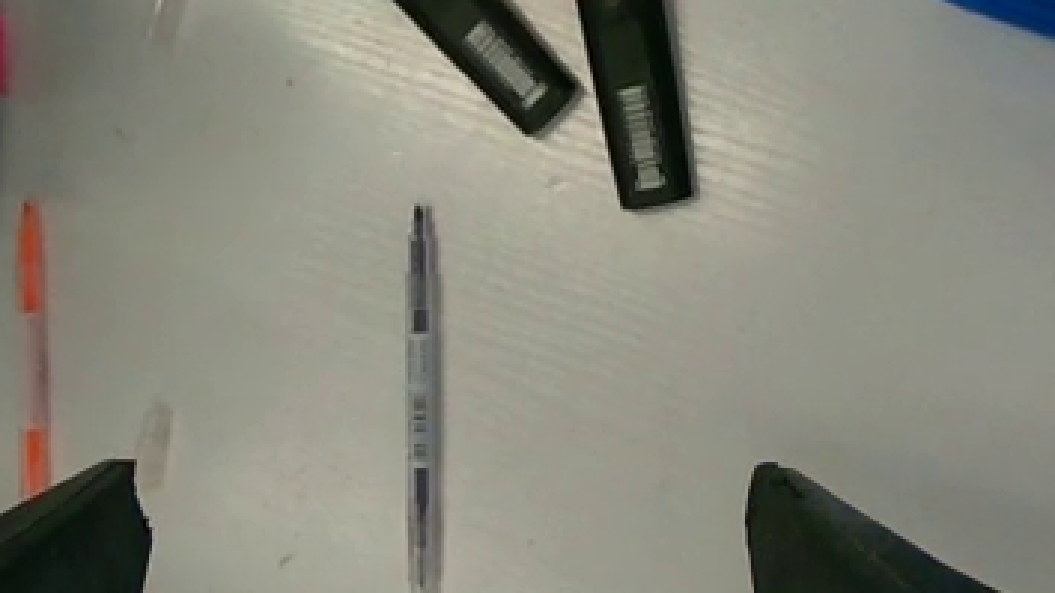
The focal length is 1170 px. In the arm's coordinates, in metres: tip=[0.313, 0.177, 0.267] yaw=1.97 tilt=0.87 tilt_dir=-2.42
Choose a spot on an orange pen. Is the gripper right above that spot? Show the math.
Orange pen: pixel (34, 350)
Going straight down, the gripper lands at: (744, 358)
Offset right in the picture ≈ -0.286 m
Offset up in the picture ≈ -0.005 m
Picture right, in the arm's axes = (cos(yaw), sin(yaw)) = (cos(1.97), sin(1.97)) = (-0.389, 0.921)
Picture up, in the arm's axes = (-sin(yaw), cos(yaw)) = (-0.921, -0.389)
Move = offset right × picture right + offset up × picture up = -0.286 × (-0.389, 0.921) + (-0.005) × (-0.921, -0.389) = (0.116, -0.261) m
New position = tip + move = (0.313, 0.177) + (0.116, -0.261) = (0.429, -0.084) m
Length of the move = √(0.116² + (-0.261)²) = 0.286 m
Lined up (within 0.02 m)? 0.286 ≥ 0.02, so no
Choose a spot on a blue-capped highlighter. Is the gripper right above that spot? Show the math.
Blue-capped highlighter: pixel (457, 1)
Going straight down, the gripper lands at: (744, 358)
Offset right in the picture ≈ -0.093 m
Offset up in the picture ≈ 0.116 m
Picture right, in the arm's axes = (cos(yaw), sin(yaw)) = (cos(1.97), sin(1.97)) = (-0.389, 0.921)
Picture up, in the arm's axes = (-sin(yaw), cos(yaw)) = (-0.921, -0.389)
Move = offset right × picture right + offset up × picture up = -0.093 × (-0.389, 0.921) + 0.116 × (-0.921, -0.389) = (-0.071, -0.131) m
New position = tip + move = (0.313, 0.177) + (-0.071, -0.131) = (0.242, 0.046) m
Length of the move = √((-0.071)² + (-0.131)²) = 0.149 m
Lined up (within 0.02 m)? 0.149 ≥ 0.02, so no
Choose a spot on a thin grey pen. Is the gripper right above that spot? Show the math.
Thin grey pen: pixel (424, 403)
Going straight down, the gripper lands at: (744, 358)
Offset right in the picture ≈ -0.111 m
Offset up in the picture ≈ -0.019 m
Picture right, in the arm's axes = (cos(yaw), sin(yaw)) = (cos(1.97), sin(1.97)) = (-0.389, 0.921)
Picture up, in the arm's axes = (-sin(yaw), cos(yaw)) = (-0.921, -0.389)
Move = offset right × picture right + offset up × picture up = -0.111 × (-0.389, 0.921) + (-0.019) × (-0.921, -0.389) = (0.061, -0.095) m
New position = tip + move = (0.313, 0.177) + (0.061, -0.095) = (0.374, 0.082) m
Length of the move = √(0.061² + (-0.095)²) = 0.113 m
Lined up (within 0.02 m)? 0.113 ≥ 0.02, so no
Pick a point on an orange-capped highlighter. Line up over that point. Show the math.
Orange-capped highlighter: pixel (627, 40)
Going straight down, the gripper lands at: (744, 358)
Offset right in the picture ≈ -0.036 m
Offset up in the picture ≈ 0.101 m
Picture right, in the arm's axes = (cos(yaw), sin(yaw)) = (cos(1.97), sin(1.97)) = (-0.389, 0.921)
Picture up, in the arm's axes = (-sin(yaw), cos(yaw)) = (-0.921, -0.389)
Move = offset right × picture right + offset up × picture up = -0.036 × (-0.389, 0.921) + 0.101 × (-0.921, -0.389) = (-0.079, -0.072) m
New position = tip + move = (0.313, 0.177) + (-0.079, -0.072) = (0.234, 0.105) m
Length of the move = √((-0.079)² + (-0.072)²) = 0.107 m
Lined up before the move (within 0.02 m)? 0.107 ≥ 0.02, so no
